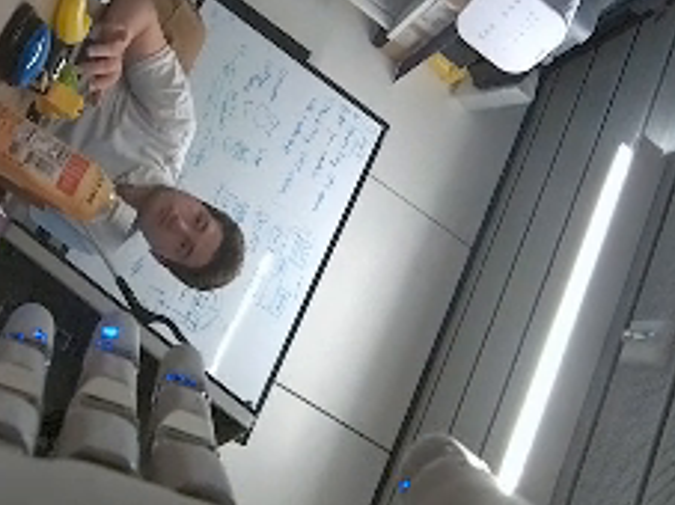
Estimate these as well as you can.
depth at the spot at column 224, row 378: 2.07 meters
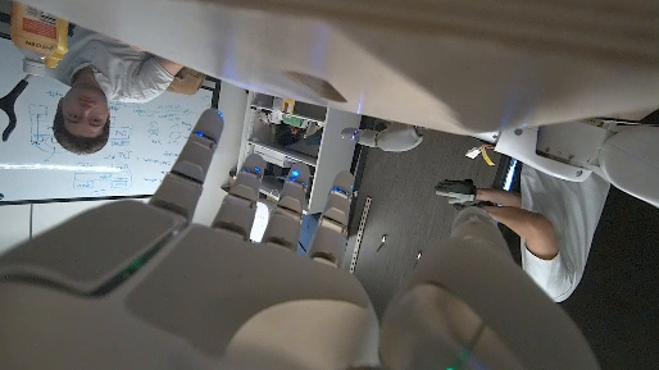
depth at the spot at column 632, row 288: 1.20 meters
